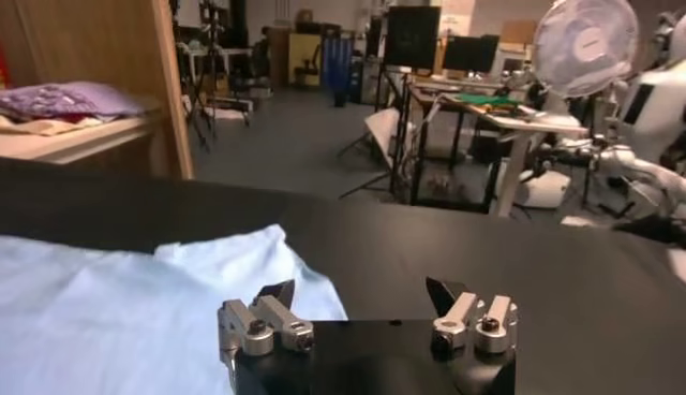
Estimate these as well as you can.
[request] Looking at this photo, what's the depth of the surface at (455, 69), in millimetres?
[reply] The camera sees the surface at (455, 69) at a depth of 3574 mm.
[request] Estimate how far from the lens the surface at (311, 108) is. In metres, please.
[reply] From where the picture was taken, the surface at (311, 108) is about 5.462 m away.
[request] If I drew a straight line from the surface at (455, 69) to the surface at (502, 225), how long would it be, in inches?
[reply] The estimated distance from the surface at (502, 225) to the surface at (455, 69) is 134.3 in.
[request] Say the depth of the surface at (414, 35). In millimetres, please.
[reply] The surface at (414, 35) appears at a camera distance of 1959 mm.
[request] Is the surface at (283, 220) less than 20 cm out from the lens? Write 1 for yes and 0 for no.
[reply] 0
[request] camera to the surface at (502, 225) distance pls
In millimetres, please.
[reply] The depth of the surface at (502, 225) is 569 mm.
